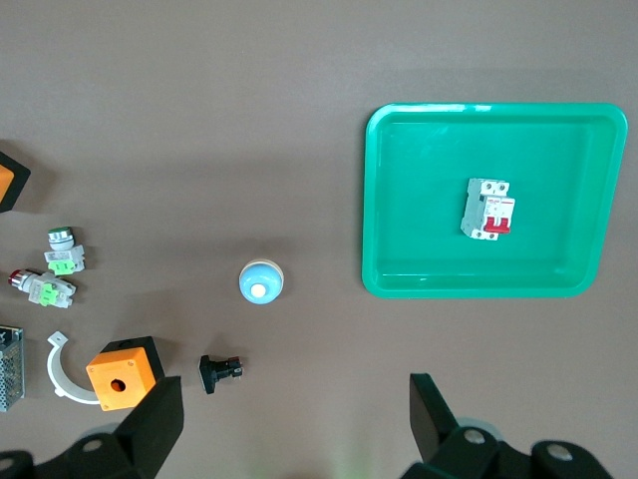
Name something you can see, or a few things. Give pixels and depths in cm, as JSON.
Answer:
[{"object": "green tray", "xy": [399, 200], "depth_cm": 53.9}]

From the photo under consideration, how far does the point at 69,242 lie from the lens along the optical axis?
0.53 meters

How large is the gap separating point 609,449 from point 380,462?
15.73 inches

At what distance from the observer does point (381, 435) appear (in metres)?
0.66

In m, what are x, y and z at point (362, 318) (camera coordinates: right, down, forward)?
(0.063, 0.119, 0.593)

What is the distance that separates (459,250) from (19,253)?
642 millimetres

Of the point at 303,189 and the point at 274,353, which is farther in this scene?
the point at 274,353

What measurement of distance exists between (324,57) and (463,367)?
0.51 m

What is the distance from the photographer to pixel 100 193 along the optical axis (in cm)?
53.4

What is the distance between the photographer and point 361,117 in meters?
0.51

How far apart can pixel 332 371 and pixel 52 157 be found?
0.51 m

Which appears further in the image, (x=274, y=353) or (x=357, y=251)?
(x=274, y=353)

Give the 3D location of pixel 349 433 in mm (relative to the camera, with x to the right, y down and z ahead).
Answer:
(48, 329, 656)

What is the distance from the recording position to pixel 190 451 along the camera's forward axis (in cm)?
66.6

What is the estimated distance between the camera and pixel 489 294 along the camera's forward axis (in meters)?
0.55

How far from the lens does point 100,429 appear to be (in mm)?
650

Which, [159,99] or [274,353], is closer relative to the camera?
[159,99]

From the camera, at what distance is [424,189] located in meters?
0.54
